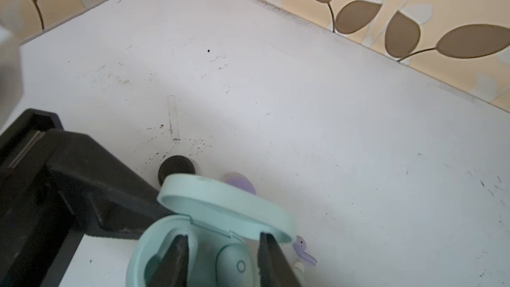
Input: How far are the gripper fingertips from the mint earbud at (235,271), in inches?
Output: about 0.6 in
